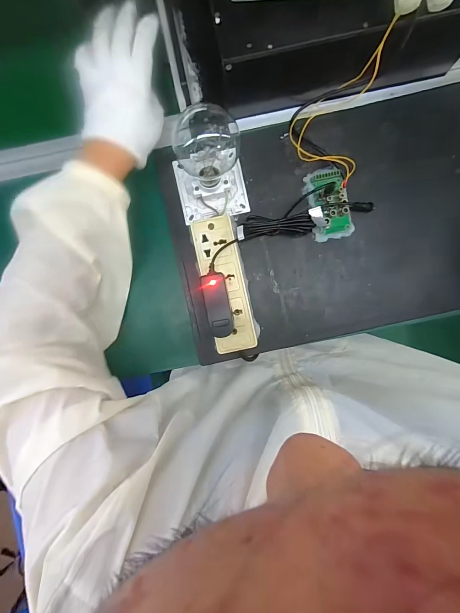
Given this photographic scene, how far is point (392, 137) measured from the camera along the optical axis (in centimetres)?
41.5

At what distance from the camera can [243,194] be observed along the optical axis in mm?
409

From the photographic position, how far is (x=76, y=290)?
12.67 inches

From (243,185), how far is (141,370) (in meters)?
0.281

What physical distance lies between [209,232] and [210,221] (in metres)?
0.015

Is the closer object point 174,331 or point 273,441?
point 273,441

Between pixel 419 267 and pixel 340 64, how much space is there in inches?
12.88

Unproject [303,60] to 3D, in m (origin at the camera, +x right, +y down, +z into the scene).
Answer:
(0.113, -0.376, 0.467)

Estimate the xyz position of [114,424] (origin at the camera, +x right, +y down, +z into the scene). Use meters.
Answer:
(-0.103, 0.106, 0.272)

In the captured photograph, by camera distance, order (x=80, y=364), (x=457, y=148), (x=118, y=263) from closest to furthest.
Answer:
(x=80, y=364), (x=118, y=263), (x=457, y=148)

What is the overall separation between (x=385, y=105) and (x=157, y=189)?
1.070 ft

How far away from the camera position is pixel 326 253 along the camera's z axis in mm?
410

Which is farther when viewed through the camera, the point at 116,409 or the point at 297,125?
the point at 297,125

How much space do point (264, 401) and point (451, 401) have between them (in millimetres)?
203

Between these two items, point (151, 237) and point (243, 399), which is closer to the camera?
point (243, 399)

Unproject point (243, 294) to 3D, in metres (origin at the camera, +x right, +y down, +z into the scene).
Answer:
(0.016, -0.015, 0.381)

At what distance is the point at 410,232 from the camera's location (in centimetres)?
41.7

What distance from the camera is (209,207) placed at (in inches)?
15.94

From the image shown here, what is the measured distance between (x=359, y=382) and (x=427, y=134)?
349mm

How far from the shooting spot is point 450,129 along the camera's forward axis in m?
0.406

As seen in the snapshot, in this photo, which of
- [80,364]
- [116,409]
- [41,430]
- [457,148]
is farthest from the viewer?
[457,148]

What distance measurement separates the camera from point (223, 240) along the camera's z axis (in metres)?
0.386

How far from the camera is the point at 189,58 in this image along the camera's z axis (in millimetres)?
410
